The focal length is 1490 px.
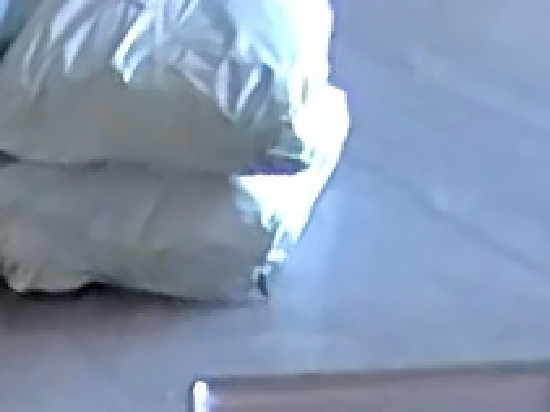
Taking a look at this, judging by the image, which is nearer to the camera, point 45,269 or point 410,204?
point 45,269

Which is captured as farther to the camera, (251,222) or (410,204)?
(410,204)

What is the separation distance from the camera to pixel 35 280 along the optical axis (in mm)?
1544

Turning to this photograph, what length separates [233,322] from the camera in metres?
1.526

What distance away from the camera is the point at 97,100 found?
1.478 metres

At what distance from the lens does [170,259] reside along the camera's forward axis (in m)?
1.527

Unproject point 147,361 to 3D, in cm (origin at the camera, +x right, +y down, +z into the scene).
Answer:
(-12.4, 15.2, 147.6)

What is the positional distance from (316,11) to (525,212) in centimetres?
38.6

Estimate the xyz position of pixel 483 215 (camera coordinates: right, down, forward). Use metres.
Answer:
(0.249, 0.011, 1.770)

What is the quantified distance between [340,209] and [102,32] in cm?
39.5

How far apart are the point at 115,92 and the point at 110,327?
23.8 cm

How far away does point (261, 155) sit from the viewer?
57.90 inches

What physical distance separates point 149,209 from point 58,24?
0.207 m

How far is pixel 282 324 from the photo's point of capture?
1530 mm

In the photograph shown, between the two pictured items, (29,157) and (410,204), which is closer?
(29,157)

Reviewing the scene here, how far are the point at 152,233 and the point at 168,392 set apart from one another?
0.171m

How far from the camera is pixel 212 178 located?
1.487 meters

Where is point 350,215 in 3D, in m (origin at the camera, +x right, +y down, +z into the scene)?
(0.088, 0.011, 1.744)

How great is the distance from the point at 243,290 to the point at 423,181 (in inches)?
15.15

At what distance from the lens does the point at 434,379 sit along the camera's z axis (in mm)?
1243

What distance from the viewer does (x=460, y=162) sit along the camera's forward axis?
1893 mm
